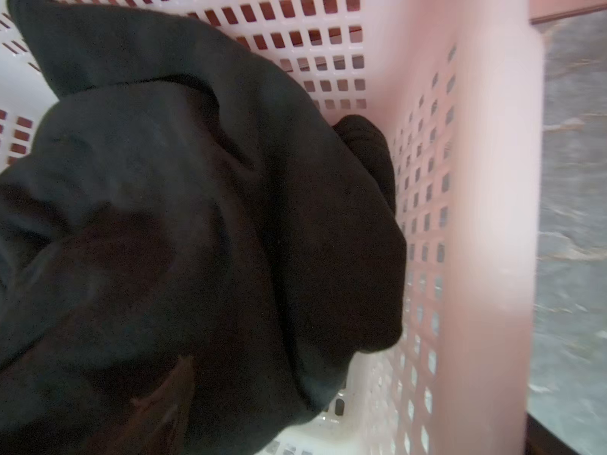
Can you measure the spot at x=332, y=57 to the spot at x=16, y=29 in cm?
about 16.8 centimeters
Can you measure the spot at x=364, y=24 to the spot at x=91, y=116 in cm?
about 13.4 centimeters
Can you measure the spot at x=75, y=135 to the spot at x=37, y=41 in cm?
about 4.5 centimeters
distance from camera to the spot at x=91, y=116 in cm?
about 13.1 centimeters
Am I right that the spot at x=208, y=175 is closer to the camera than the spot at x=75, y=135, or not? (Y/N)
Y
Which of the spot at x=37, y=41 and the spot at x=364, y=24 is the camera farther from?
the spot at x=37, y=41
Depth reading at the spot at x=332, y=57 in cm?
about 12.4 centimeters
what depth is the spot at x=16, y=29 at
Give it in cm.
about 14.5 centimeters
